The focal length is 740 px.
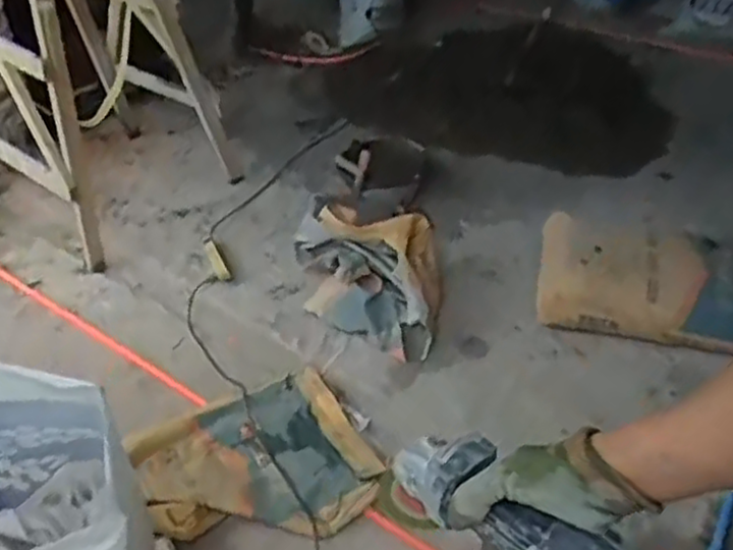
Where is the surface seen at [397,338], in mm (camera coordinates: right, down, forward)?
(80, 163, 1891)

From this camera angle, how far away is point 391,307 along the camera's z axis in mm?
1913

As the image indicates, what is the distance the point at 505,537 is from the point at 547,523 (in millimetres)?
36

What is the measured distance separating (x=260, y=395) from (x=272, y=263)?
0.50 meters

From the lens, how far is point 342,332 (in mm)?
1911

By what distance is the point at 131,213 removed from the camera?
2.33 metres

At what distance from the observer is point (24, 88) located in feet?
6.17

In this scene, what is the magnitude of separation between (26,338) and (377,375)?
1.01 m

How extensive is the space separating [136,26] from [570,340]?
150.6 centimetres

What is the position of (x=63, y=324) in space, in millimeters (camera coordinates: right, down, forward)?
(-823, 134, 2000)

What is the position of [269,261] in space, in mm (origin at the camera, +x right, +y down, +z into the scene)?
(-286, -40, 2162)

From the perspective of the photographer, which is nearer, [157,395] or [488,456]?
[488,456]

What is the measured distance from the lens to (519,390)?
1.80 metres

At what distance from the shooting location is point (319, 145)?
2472 mm

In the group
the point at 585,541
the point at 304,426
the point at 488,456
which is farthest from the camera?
the point at 304,426

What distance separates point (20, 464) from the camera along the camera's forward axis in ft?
4.02

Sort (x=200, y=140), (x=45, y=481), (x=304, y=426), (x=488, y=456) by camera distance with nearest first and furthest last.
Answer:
(x=488, y=456), (x=45, y=481), (x=304, y=426), (x=200, y=140)

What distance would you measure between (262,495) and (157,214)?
1.10 m

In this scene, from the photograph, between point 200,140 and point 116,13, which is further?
point 200,140

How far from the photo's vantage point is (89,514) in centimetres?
121.7

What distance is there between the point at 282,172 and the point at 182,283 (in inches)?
24.25

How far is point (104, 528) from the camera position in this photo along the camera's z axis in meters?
0.99

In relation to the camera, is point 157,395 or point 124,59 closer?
point 157,395
